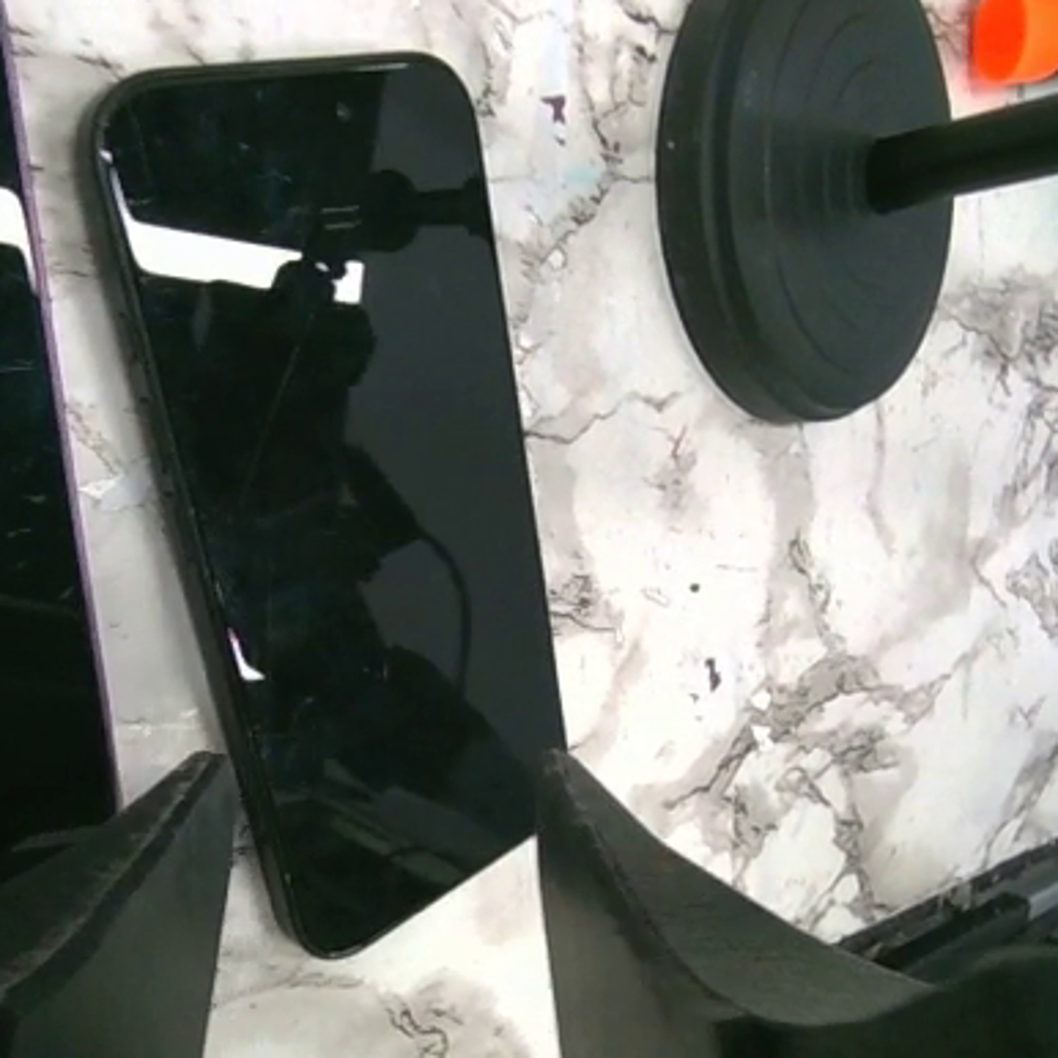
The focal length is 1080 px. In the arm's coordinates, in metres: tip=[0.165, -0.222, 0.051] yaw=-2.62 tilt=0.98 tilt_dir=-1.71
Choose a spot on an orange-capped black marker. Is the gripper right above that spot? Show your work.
Orange-capped black marker: at (1037, 26)
Where the gripper would land: (247, 732)
Offset right in the image ≈ 0.262 m
Offset up in the image ≈ 0.168 m
Image right, in the arm's axes = (cos(yaw), sin(yaw)) = (cos(-2.62), sin(-2.62)) = (-0.867, -0.498)
Image up, in the arm's axes = (-sin(yaw), cos(yaw)) = (0.498, -0.867)
Move = offset right * image right + offset up * image up = 0.262 * (-0.867, -0.498) + 0.168 * (0.498, -0.867) = (-0.143, -0.276) m
Goal = tip + move = (0.165, -0.222) + (-0.143, -0.276) = (0.022, -0.498) m
Distance to move = sqrt((-0.143)^2 + (-0.276)^2) = 0.311 m
Lined up (within 0.02 m)? 0.311 >= 0.02, so no
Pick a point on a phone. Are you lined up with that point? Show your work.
Phone: at (294, 215)
Where the gripper would land: (247, 732)
Offset right in the image ≈ 0.010 m
Offset up in the image ≈ 0.081 m
Image right, in the arm's axes = (cos(yaw), sin(yaw)) = (cos(-2.62), sin(-2.62)) = (-0.867, -0.498)
Image up, in the arm's axes = (-sin(yaw), cos(yaw)) = (0.498, -0.867)
Move = offset right * image right + offset up * image up = 0.010 * (-0.867, -0.498) + 0.081 * (0.498, -0.867) = (0.032, -0.075) m
Goal = tip + move = (0.165, -0.222) + (0.032, -0.075) = (0.197, -0.297) m
Distance to move = sqrt(0.032^2 + (-0.075)^2) = 0.082 m
Lined up (within 0.02 m)? 0.082 >= 0.02, so no
